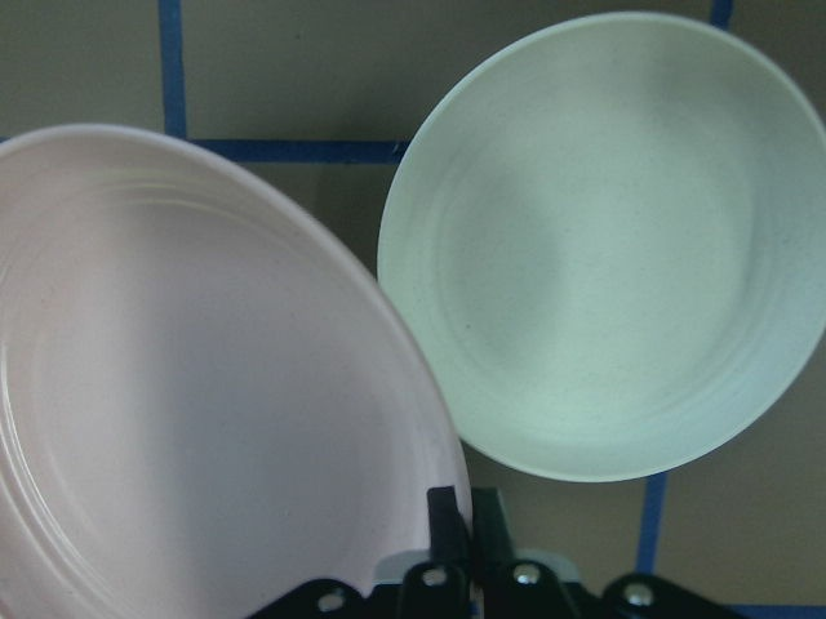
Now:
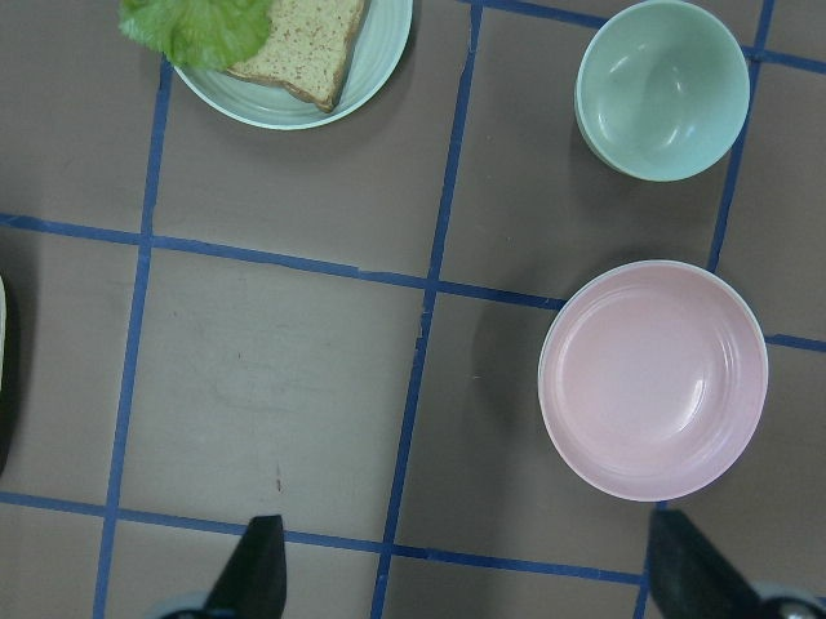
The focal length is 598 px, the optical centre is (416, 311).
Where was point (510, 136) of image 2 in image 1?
out of view
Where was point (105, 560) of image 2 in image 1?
out of view
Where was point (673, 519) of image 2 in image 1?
on the gripper
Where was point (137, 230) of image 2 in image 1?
out of view
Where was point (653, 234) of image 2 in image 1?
out of view
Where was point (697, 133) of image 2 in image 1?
out of view
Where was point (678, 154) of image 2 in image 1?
out of view
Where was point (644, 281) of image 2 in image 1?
[568, 76]
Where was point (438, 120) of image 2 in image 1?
out of view
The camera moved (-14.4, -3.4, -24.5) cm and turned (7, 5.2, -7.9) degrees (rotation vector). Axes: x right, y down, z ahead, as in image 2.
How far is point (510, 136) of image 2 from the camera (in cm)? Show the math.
In image 1: out of view, so can't triangulate
Depth ≈ 50.9 cm
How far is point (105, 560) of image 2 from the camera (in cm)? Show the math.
In image 1: out of view, so can't triangulate
Depth ≈ 52.5 cm
